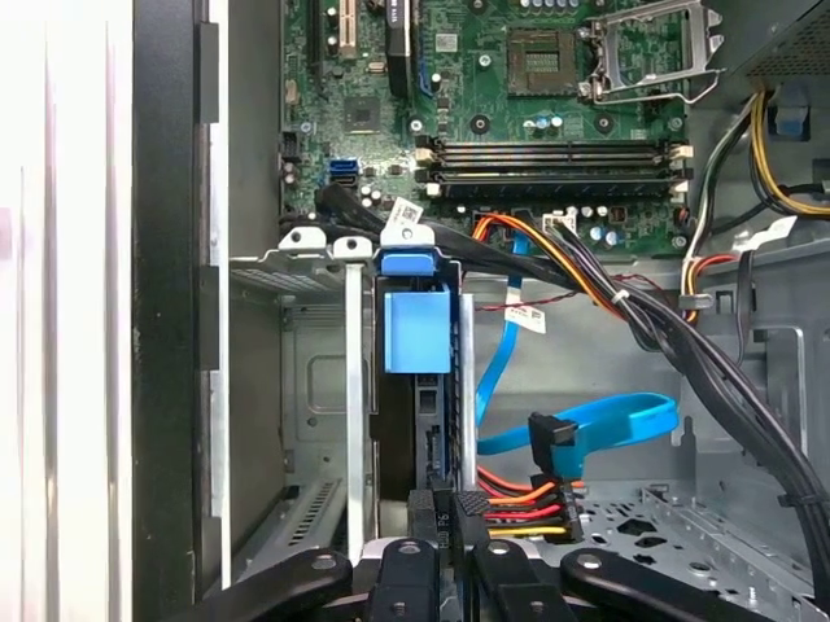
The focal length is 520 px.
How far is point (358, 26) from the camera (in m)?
0.31
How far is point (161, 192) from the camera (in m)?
0.15
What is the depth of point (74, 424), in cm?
32.6
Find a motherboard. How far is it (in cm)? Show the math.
Position in the image: (450, 106)
Edge pixels: (284, 128), (685, 128)
Size in the image = 685 - 284 = 401 px
Real size ~ 24.2 cm
Depth = focal length * real size / size in the image = 520 * 24.2 / 401 = 31.4 cm
